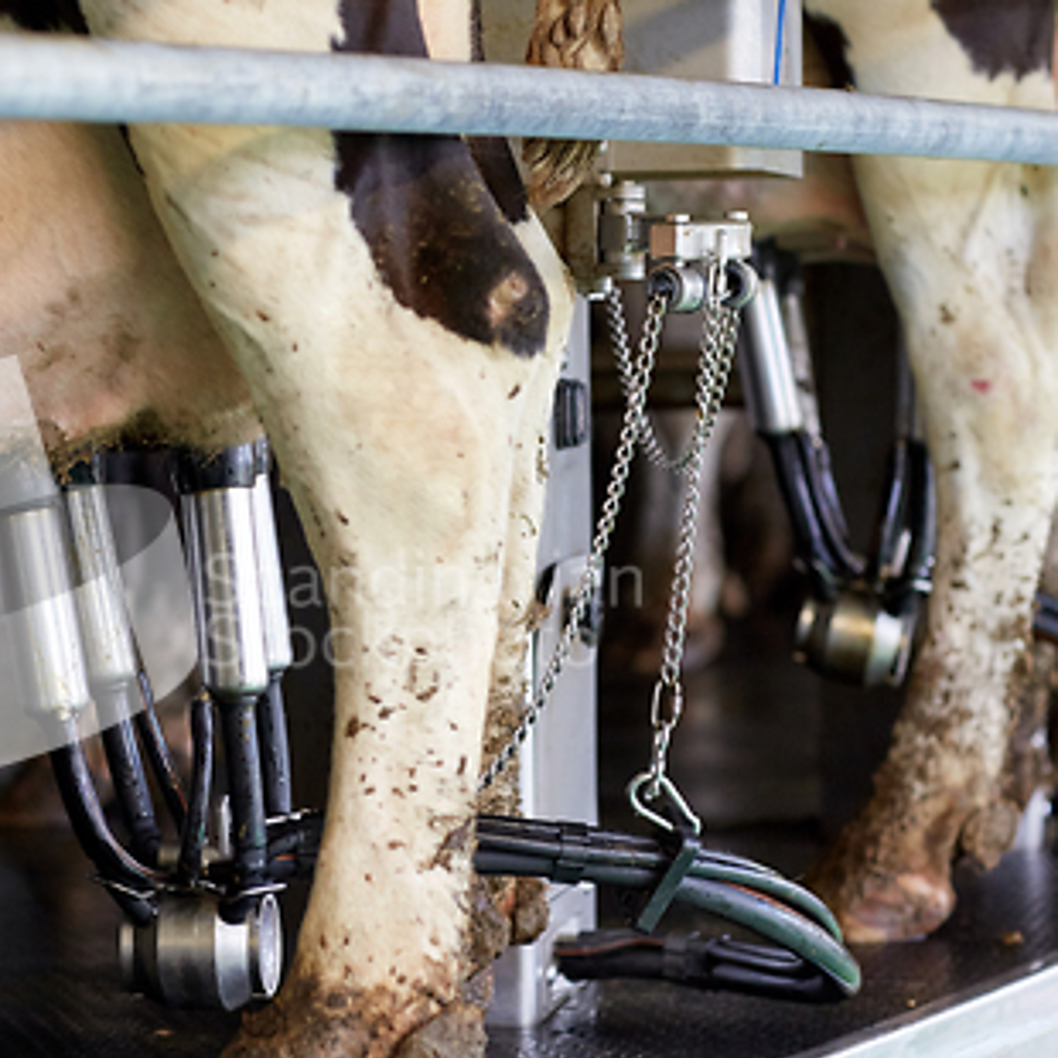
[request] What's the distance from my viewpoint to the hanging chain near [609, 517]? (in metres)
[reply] around 1.847 metres
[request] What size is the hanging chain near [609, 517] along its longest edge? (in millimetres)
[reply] around 360 millimetres
